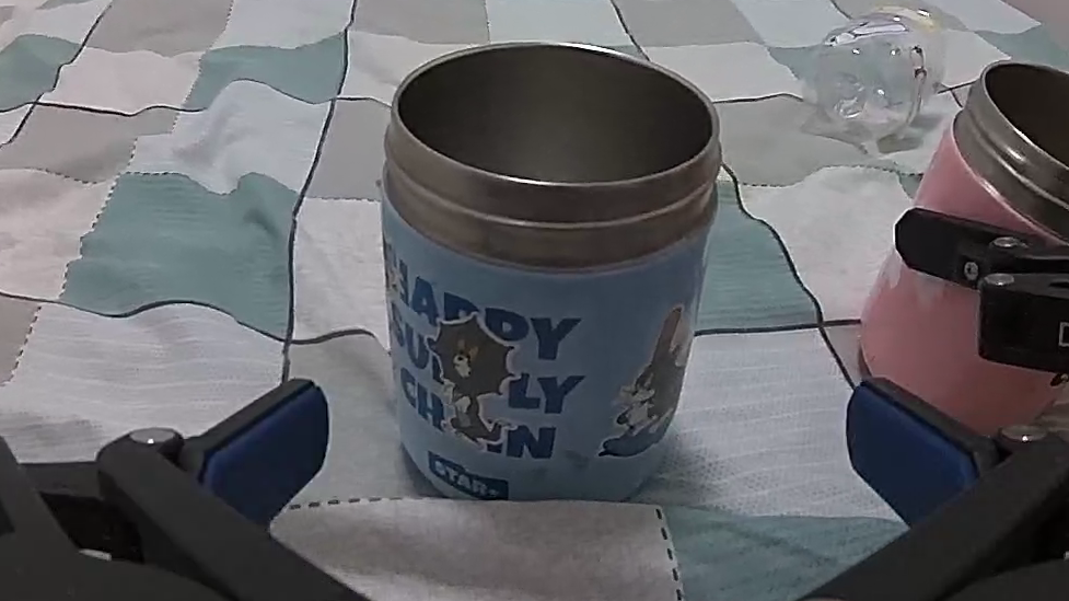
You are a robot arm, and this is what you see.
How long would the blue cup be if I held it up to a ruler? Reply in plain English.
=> 118 millimeters, roughly.
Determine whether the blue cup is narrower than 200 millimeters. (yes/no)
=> yes
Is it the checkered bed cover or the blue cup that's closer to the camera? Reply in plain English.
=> It looks like the blue cup is nearer.
